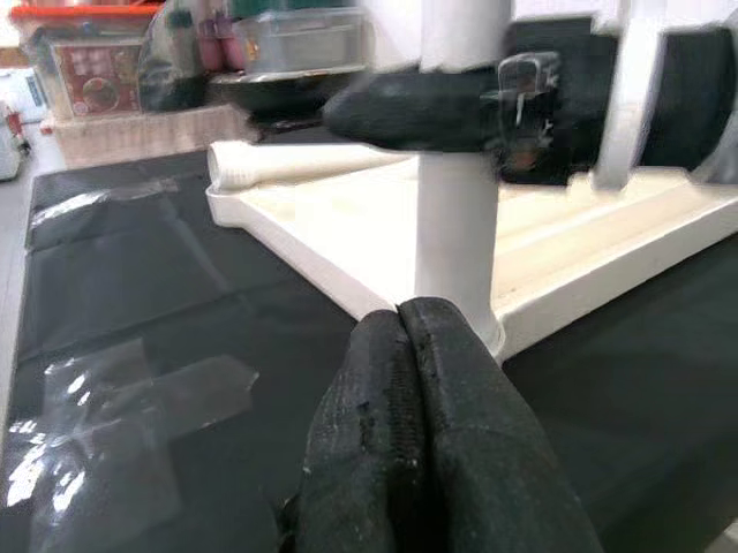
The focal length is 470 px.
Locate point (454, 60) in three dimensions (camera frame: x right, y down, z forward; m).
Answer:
(0.027, -0.072, 0.157)

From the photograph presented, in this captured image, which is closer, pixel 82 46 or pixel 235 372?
pixel 235 372

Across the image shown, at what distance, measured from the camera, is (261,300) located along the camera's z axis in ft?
1.13

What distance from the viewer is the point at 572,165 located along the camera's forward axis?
156 millimetres

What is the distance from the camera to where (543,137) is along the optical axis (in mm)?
149

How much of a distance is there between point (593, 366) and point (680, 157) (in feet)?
0.48

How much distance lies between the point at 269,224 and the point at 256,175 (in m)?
0.07

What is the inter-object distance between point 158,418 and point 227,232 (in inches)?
10.00

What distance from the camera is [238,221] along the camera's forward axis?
1.489 feet

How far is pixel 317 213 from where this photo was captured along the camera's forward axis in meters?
0.41

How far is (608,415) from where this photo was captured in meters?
0.23

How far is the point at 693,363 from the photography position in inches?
10.55

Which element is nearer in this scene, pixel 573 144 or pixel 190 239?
pixel 573 144

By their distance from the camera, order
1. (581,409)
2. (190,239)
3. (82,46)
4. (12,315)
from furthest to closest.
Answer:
(82,46), (190,239), (12,315), (581,409)

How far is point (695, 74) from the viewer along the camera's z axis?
138mm

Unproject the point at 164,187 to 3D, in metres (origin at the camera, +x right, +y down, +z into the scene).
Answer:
(-0.271, -0.113, 0.599)

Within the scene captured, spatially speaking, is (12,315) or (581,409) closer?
(581,409)

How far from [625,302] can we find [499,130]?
230 mm

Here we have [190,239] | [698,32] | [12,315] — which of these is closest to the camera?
[698,32]

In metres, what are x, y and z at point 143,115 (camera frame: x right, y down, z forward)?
(-0.636, -0.439, 1.279)

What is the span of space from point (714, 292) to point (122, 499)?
389 millimetres

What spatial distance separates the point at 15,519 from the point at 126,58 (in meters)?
1.33

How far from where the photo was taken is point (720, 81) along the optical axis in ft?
0.45
